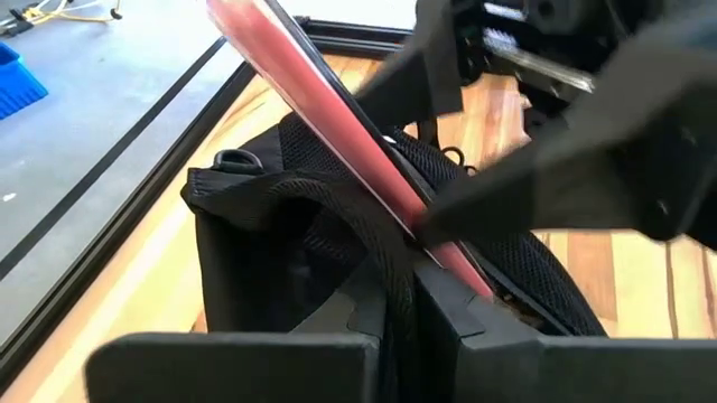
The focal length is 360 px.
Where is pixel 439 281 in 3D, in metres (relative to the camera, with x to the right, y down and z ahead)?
(0.017, 0.017, 0.080)

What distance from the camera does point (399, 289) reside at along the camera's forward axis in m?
0.084

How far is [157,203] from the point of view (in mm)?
496

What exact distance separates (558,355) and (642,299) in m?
0.454

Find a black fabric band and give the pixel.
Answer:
(387,263)

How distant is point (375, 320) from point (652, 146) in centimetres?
9.9

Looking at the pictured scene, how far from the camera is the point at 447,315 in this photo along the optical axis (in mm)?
65

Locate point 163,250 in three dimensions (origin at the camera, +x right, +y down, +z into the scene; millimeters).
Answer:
(-246, 57, 447)

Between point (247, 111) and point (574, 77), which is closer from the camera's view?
point (574, 77)

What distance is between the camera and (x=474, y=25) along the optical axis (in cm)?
17.7

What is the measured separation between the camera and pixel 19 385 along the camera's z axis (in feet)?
1.202

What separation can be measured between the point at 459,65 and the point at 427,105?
0.087ft

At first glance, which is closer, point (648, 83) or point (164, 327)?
point (648, 83)

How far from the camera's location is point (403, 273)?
0.281 feet

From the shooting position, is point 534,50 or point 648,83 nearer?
point 648,83

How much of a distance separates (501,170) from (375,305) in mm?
68

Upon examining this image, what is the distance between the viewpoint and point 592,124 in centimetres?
10.7

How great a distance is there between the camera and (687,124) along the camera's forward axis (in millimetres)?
98
